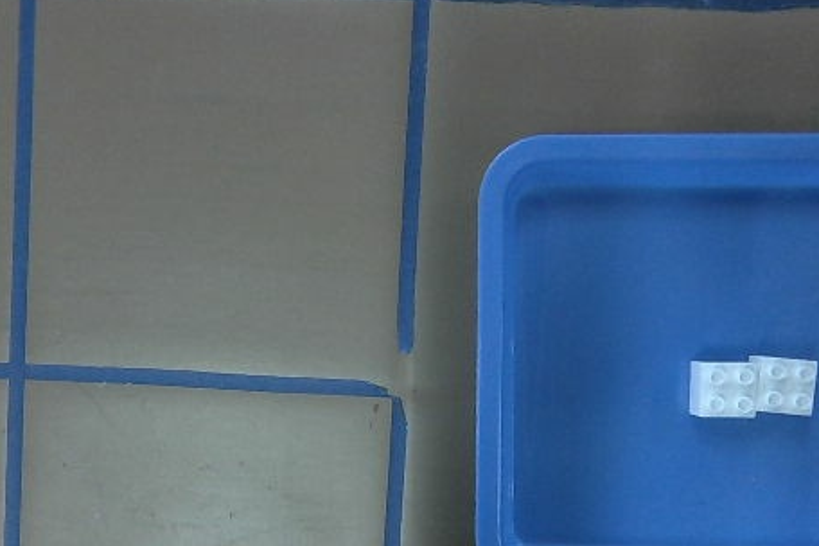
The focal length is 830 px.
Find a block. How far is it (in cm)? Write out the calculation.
Position in the image: (721, 392)
Endpoints: (690, 389), (755, 389)
Span in pixels = 755 - 690 = 65 px
Real span: about 3.6 cm
Distance = focal length * real span / span in pixels = 830 * 3.6 / 65 = 46.0 cm
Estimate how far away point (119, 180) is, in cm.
51.4
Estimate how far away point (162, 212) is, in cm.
51.4
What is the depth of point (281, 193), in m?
0.51
